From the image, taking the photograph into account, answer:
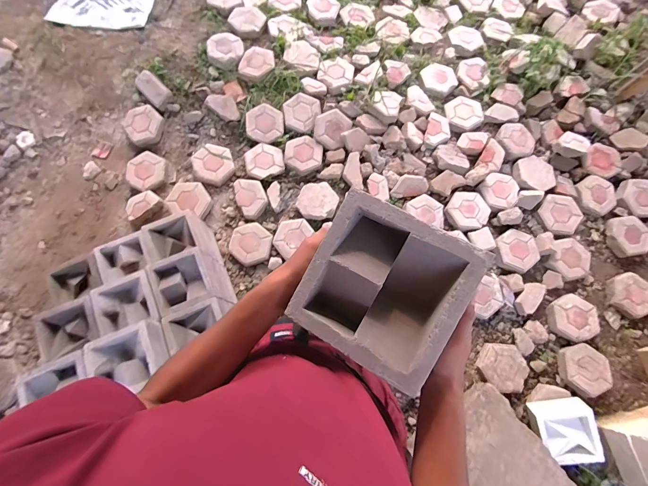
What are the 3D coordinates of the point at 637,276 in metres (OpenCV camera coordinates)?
(1.543, 0.166, 1.555)

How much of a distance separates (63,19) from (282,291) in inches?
95.52

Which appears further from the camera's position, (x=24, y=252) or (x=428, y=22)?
(x=428, y=22)

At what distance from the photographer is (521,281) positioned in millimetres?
1504

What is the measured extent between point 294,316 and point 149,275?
92.8cm

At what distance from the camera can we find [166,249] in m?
1.276

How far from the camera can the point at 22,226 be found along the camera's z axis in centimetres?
159.8

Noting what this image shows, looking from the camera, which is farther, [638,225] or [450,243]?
[638,225]

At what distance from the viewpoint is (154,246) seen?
1269 millimetres

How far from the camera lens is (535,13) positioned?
6.435 feet

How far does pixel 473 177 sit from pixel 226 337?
1570 millimetres

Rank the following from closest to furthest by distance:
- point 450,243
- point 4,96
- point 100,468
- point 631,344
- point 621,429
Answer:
point 100,468 < point 450,243 < point 621,429 < point 631,344 < point 4,96

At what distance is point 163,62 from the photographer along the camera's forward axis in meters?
1.731

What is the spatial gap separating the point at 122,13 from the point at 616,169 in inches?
117.37

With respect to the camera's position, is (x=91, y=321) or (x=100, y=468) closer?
(x=100, y=468)

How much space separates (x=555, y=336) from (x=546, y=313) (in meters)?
0.108

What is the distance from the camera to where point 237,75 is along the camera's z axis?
1742mm

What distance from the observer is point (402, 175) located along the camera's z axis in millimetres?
1662

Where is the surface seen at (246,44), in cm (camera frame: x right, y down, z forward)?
(-43.7, -112.5, 179.1)

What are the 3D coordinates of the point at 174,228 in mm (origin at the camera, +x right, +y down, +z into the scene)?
(-621, -60, 1313)

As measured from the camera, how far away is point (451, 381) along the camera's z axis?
40.4 cm

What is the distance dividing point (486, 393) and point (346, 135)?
134.4 cm

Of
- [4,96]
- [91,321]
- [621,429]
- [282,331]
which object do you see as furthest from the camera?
[4,96]
